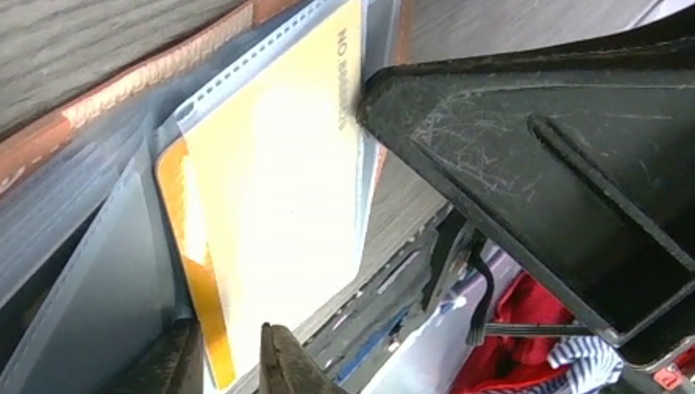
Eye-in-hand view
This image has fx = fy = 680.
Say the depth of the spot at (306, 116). 5.9 in
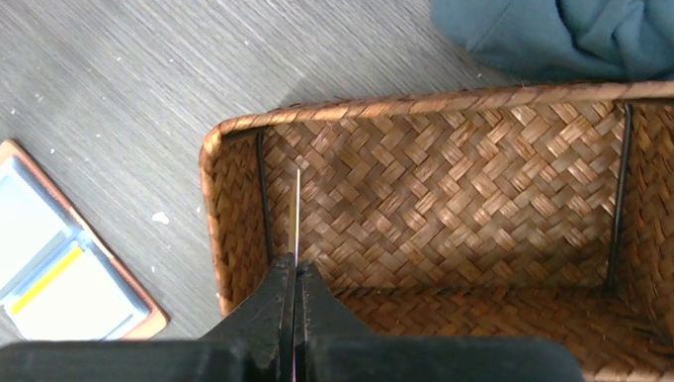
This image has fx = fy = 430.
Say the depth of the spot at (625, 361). 6.8 in
